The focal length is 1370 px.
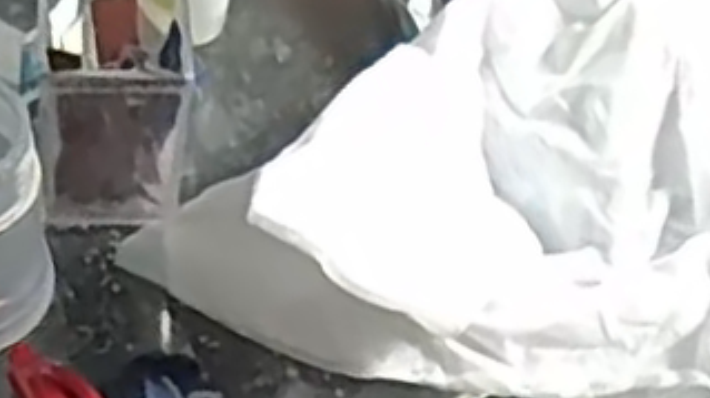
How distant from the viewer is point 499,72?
1.078ft

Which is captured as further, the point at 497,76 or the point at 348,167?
the point at 497,76

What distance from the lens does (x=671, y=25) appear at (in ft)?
1.061

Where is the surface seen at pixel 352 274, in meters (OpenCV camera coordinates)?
(0.000, 0.014, 0.261)

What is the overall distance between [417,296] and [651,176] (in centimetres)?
7.6

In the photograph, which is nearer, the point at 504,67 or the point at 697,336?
the point at 697,336

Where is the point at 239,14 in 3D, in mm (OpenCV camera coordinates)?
(-33, -52, 389)

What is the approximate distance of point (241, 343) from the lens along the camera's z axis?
1.003 ft

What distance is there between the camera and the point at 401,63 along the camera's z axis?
0.302 metres

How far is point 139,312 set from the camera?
1.011 feet

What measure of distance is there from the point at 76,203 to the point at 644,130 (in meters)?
0.133

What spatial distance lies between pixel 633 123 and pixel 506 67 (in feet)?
0.108

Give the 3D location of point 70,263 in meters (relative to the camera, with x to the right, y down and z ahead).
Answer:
(-0.067, 0.015, 0.317)

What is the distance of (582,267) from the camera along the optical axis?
310mm

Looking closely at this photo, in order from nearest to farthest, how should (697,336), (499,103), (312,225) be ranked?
1. (312,225)
2. (697,336)
3. (499,103)

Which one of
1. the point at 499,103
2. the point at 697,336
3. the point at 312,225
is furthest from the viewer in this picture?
the point at 499,103

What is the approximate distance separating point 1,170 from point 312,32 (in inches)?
5.47

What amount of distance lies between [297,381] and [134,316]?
40mm

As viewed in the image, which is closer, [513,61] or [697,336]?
[697,336]

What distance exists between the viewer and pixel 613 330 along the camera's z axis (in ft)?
0.970

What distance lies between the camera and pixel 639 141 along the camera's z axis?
1.037 feet

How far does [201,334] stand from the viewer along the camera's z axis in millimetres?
304

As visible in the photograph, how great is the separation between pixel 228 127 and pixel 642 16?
10.8 cm
